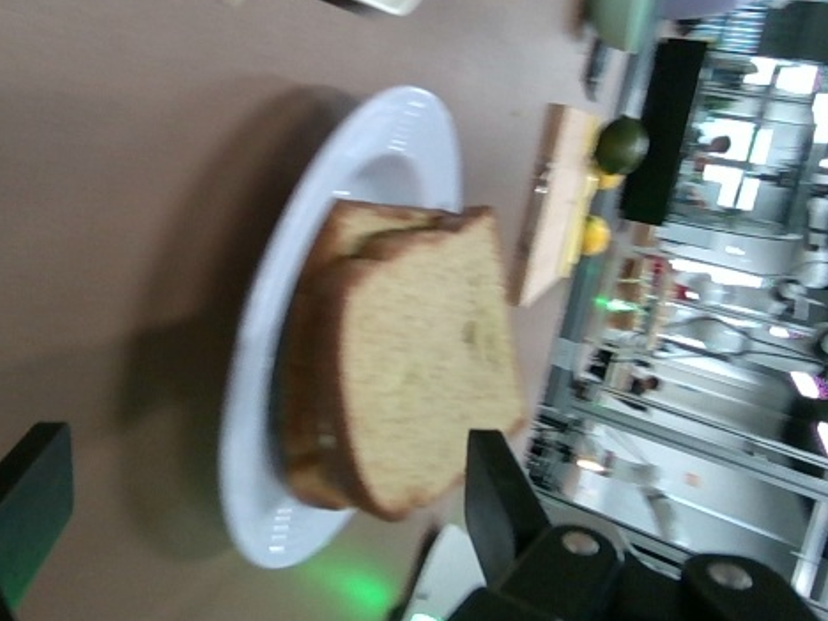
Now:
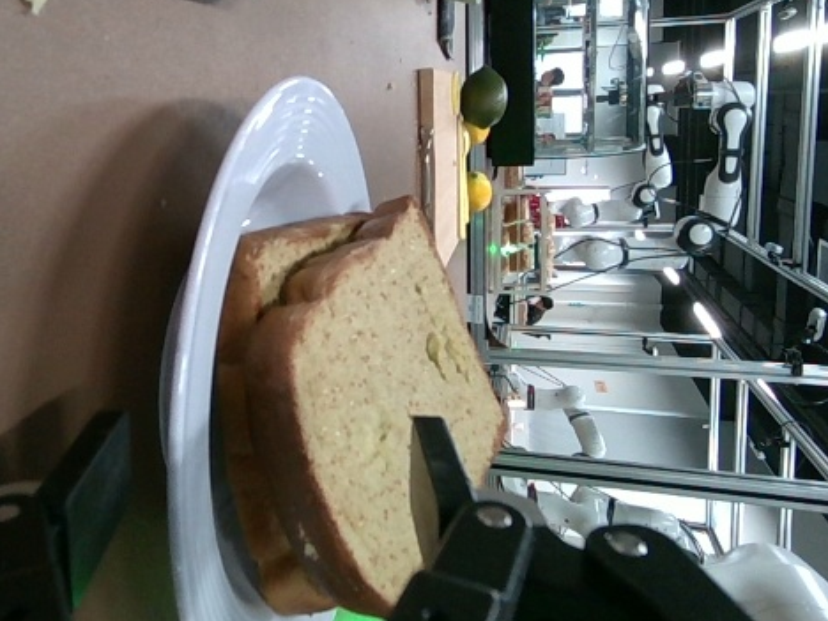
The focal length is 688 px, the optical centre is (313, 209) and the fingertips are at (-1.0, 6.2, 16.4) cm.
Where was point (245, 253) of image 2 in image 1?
[335, 212]
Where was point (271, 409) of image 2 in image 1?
[322, 329]
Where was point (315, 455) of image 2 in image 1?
[346, 370]
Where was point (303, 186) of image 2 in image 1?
[401, 176]
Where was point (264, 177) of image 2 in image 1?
[365, 158]
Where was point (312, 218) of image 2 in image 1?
[402, 205]
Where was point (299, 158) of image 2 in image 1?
[401, 152]
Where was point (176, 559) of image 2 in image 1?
[222, 421]
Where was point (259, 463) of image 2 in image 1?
[307, 374]
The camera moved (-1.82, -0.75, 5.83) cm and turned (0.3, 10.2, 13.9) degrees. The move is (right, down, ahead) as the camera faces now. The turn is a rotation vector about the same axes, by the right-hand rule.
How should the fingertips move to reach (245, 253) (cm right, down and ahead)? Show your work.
Same point in image 1: (335, 212)
Lens distortion: small
Corrected for the turn = (335, 212) rotated by (-0.3, -10.2, -13.9) degrees = (214, 225)
Shift in x = 214 - 245 = -31 px
Pixels from centre = 214 - 313 = -99 px
Depth = (focal length * move right - pixels from centre * move ahead) / shift = (688 * (-1.82) - (-99) * 5.83) / (-31) = (-1252.16 - (-577.17)) / (-31) = -674.99 / (-31) = 21.8 cm
Right of the camera = (x - centre x) * depth / focal length = (245 - 313) * 21.8 / 688 = -2.2 cm
Down from the camera = (y - centre y) * depth / focal length = (253 - 209) * 21.8 / 688 = 1.4 cm
From the fingertips = (right, down, depth) - fingertips = (-2.2, 1.4, 21.8) - (-1.0, 6.2, 16.4) = (-1.2, -4.8, 5.4) cm
If I closed now, would that point be between the fingertips? no
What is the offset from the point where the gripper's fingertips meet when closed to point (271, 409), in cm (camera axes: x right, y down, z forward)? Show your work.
Same point in image 1: (322, 329)
Lens distortion: small
Corrected for the turn = (322, 329) rotated by (-0.3, -10.2, -13.9) degrees = (229, 343)
Shift in y = 343 - 409 = -66 px
Pixels from centre = 343 - 209 = 134 px
Depth = (focal length * move down - pixels from centre * move ahead) / shift = (688 * (-0.75) - 134 * 5.83) / (-66) = (-516 - 781.22) / (-66) = -1297.22 / (-66) = 19.7 cm
Right of the camera = (x - centre x) * depth / focal length = (271 - 313) * 19.7 / 688 = -1.2 cm
Down from the camera = (y - centre y) * depth / focal length = (409 - 209) * 19.7 / 688 = 5.7 cm
From the fingertips = (right, down, depth) - fingertips = (-1.2, 5.7, 19.7) - (-1.0, 6.2, 16.4) = (-0.2, -0.5, 3.3) cm
If I closed now, would that point be between the fingertips? no
